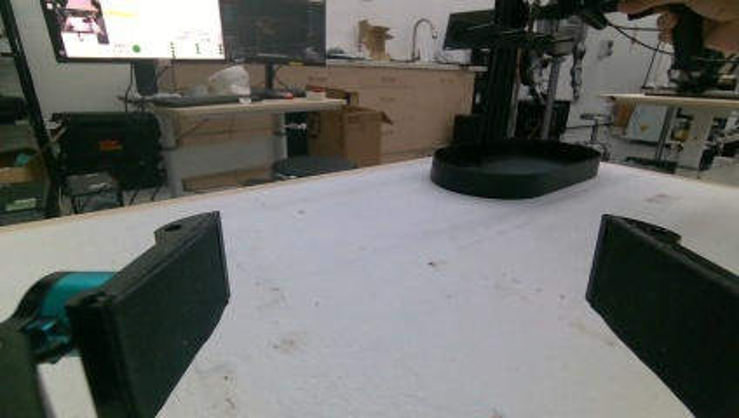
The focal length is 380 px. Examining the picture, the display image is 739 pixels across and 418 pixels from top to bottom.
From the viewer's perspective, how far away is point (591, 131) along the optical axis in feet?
12.358

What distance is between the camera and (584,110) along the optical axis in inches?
158.07

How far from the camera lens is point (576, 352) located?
0.198 meters

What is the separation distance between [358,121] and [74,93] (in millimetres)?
1910

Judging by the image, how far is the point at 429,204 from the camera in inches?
16.29

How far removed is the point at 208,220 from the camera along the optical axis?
0.086m

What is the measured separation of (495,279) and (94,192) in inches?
64.03

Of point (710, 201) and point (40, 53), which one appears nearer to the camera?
point (710, 201)

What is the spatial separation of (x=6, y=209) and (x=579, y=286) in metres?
1.552

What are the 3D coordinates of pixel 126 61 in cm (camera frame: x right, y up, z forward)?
(-92.7, 56.1, 142.8)

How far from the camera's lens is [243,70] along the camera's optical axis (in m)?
1.772

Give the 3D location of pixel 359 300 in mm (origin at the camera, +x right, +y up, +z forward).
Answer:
(-6, -58, 240)

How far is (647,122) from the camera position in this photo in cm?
354.4

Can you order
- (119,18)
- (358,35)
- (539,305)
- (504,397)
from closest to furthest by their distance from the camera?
(504,397) < (539,305) < (119,18) < (358,35)

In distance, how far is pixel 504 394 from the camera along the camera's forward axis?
172mm

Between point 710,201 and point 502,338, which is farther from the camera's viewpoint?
point 710,201

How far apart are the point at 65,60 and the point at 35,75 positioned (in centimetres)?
152.6

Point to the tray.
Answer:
(515, 171)
